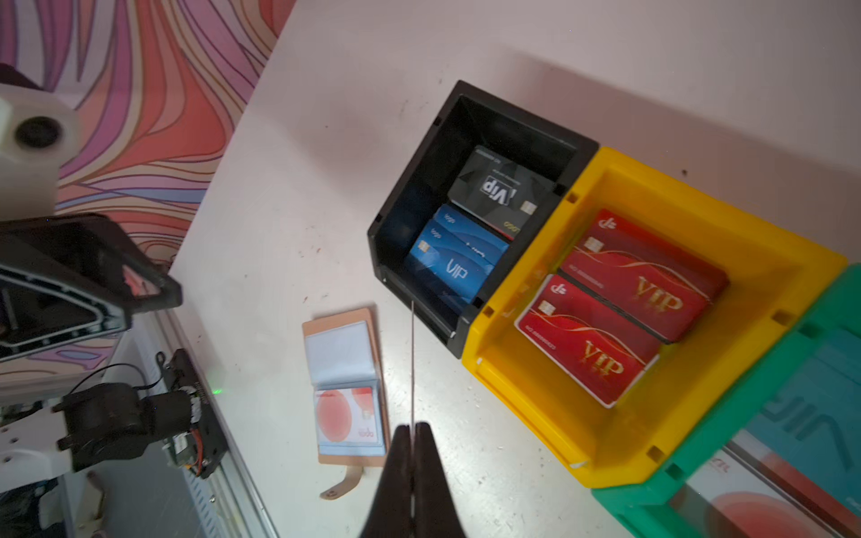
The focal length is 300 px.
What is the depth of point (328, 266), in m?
0.39
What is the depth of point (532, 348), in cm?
26.2
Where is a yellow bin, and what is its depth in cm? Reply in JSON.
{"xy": [611, 445], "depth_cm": 19.9}
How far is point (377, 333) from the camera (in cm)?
34.7
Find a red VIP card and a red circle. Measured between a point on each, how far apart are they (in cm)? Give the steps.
Red VIP card: at (605, 352), depth ≈ 23.2 cm
Red circle: at (333, 408), depth ≈ 35.3 cm
Difference across the image ≈ 25.9 cm
Depth difference = 35.3 − 23.2 = 12.1 cm
Distance = √(difference across the image² + depth difference²) = √(25.9² + 12.1²) = 28.6 cm
